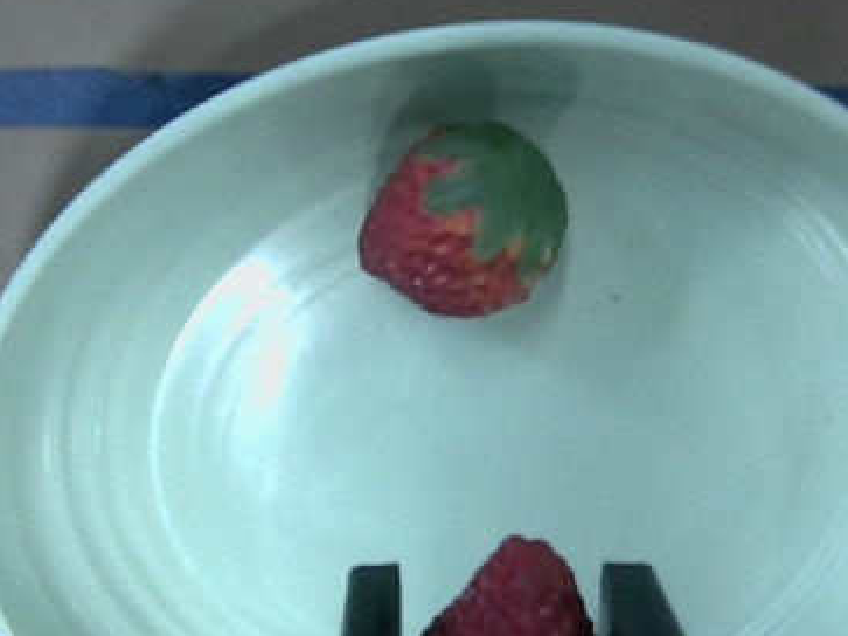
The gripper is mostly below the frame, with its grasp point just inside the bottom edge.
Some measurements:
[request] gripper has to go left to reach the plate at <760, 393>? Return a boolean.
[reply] false
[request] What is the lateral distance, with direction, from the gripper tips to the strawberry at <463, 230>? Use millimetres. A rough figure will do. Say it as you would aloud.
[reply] six millimetres left
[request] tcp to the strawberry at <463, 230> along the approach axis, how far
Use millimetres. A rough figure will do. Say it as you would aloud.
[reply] fifteen millimetres
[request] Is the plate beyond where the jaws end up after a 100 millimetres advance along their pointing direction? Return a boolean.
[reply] false
